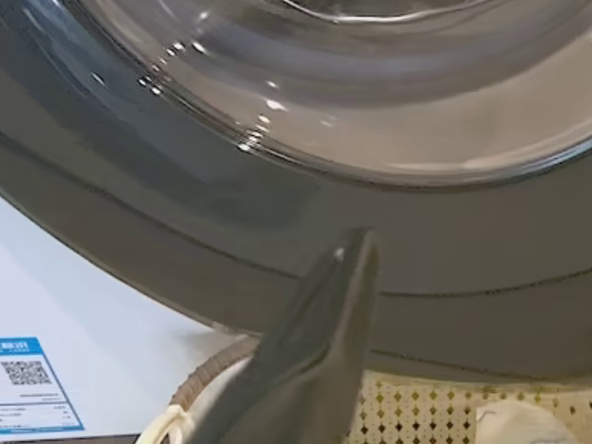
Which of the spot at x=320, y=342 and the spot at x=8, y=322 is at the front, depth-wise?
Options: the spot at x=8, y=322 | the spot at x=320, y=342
the spot at x=320, y=342
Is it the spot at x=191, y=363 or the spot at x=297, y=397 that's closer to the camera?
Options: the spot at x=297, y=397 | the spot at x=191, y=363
the spot at x=297, y=397
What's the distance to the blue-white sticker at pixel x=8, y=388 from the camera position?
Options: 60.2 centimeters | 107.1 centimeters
60.2 centimeters
